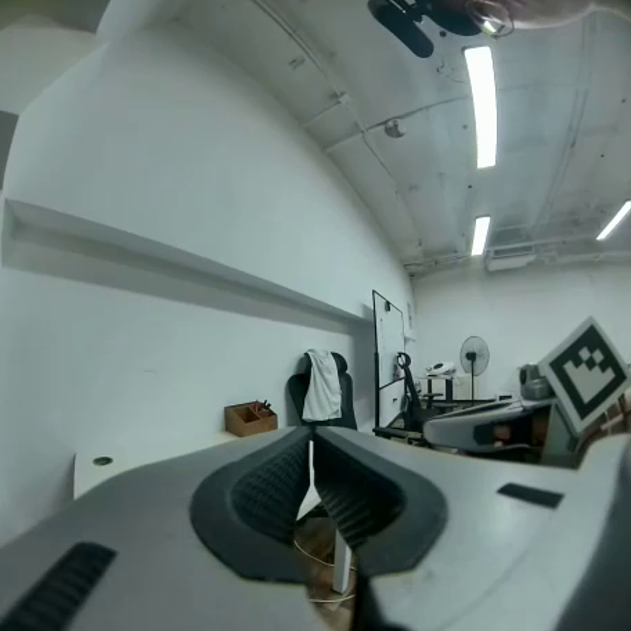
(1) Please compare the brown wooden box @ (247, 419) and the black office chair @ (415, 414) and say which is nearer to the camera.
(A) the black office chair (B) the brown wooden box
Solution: B
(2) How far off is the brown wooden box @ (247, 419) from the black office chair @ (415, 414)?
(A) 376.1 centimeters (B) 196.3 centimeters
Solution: B
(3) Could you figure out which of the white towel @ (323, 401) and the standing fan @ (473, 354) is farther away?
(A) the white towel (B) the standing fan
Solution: B
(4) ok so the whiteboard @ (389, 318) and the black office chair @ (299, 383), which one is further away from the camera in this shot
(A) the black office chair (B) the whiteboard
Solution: B
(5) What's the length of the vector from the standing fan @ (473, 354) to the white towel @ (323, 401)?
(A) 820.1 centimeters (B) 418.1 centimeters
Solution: B
